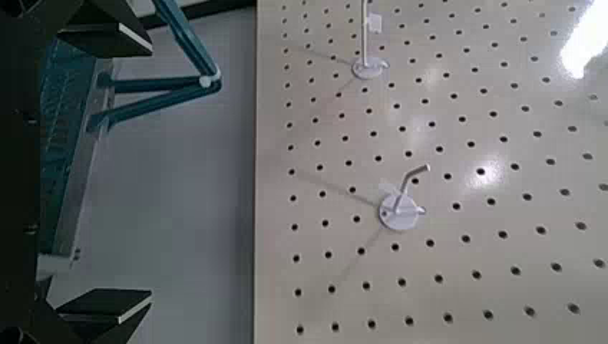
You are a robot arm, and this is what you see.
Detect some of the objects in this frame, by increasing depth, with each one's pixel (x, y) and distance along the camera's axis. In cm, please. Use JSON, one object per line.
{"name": "white metal hook", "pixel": [397, 211], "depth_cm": 27.2}
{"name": "beige pegboard", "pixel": [458, 192], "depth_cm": 27.4}
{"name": "teal metal rack", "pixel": [69, 75], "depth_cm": 30.0}
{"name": "white metal hook", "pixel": [364, 68], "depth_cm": 35.2}

